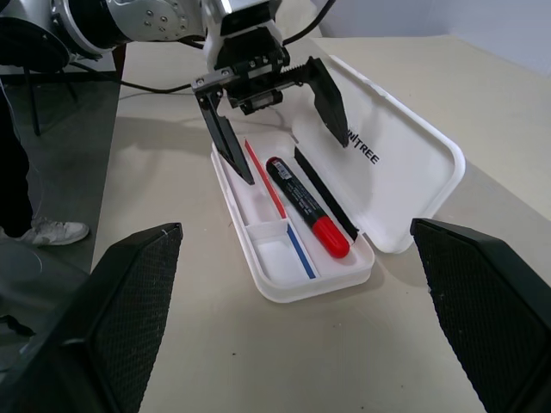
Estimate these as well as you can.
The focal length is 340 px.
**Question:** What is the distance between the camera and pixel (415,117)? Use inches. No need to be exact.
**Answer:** 9in

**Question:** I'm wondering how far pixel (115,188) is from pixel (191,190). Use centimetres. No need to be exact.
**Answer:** 7cm

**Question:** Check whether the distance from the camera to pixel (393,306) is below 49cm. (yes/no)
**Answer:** yes

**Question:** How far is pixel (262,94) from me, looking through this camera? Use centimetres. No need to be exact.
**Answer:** 28cm

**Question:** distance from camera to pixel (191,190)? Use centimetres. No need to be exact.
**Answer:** 32cm

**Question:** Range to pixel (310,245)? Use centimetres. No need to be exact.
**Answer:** 27cm

